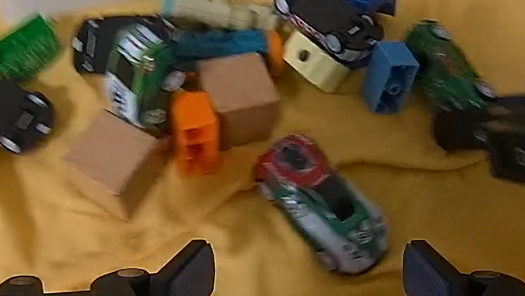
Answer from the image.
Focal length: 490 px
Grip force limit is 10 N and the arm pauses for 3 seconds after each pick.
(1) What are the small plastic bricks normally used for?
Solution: Building things in play
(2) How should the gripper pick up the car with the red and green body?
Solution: Grip it gently across its two long sides and lift it straight up so that it doesn't roll away.
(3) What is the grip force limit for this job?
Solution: The grip force limit is 10 N.
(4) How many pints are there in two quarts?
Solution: Four pints
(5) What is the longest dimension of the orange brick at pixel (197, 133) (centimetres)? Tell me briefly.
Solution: Maybe 3.6 cm.
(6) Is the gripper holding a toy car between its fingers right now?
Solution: No, there is nothing held between the fingers.
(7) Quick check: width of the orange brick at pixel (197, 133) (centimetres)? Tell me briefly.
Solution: Close to 2.0 cm.
